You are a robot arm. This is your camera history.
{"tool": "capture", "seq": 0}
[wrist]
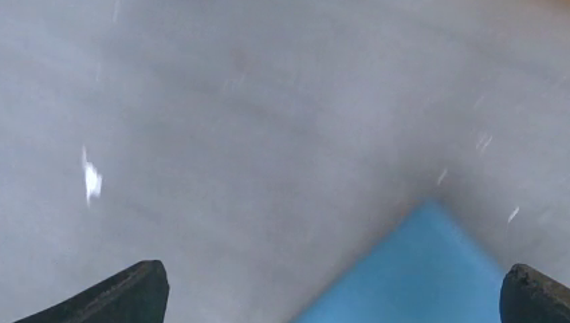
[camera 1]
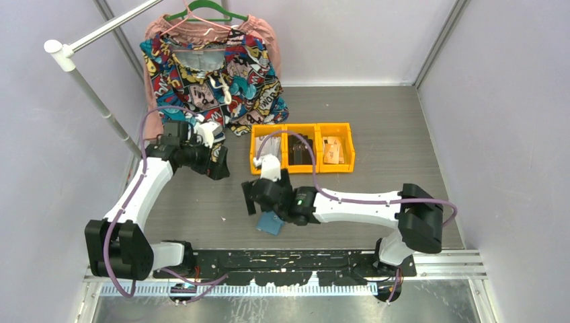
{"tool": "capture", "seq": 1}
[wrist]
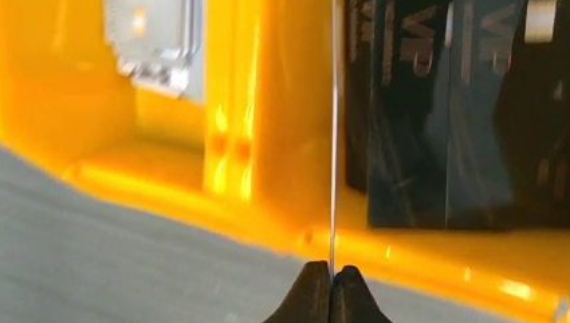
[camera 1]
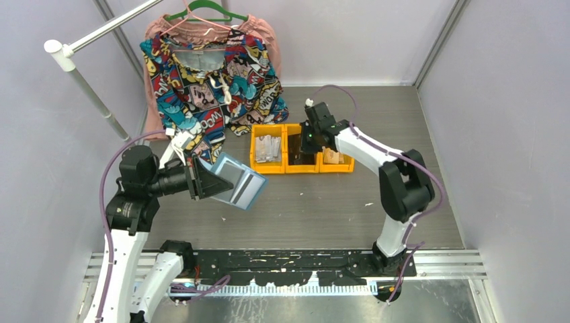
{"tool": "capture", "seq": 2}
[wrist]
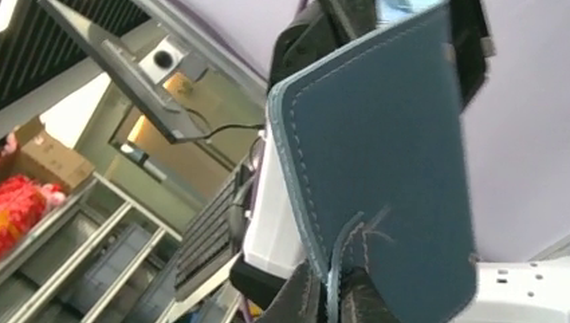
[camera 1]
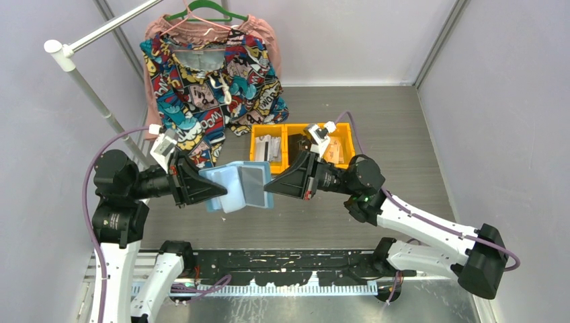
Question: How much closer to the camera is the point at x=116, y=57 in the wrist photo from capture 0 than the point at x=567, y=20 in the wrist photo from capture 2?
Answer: 0.336 metres

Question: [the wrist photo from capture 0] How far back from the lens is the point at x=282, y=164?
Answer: 0.266 metres

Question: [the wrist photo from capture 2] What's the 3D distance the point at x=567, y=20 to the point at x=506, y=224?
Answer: 0.294 metres

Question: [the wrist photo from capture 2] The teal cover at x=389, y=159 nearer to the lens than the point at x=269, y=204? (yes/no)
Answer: Yes

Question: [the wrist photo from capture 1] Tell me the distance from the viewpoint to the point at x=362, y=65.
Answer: 0.196 metres

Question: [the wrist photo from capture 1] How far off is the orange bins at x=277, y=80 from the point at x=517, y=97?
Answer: 0.075 metres

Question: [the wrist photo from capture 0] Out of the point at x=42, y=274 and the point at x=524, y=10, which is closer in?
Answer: The point at x=524, y=10

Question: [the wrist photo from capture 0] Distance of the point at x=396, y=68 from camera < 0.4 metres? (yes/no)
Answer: Yes

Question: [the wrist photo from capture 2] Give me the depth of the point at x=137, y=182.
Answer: 4.486 metres

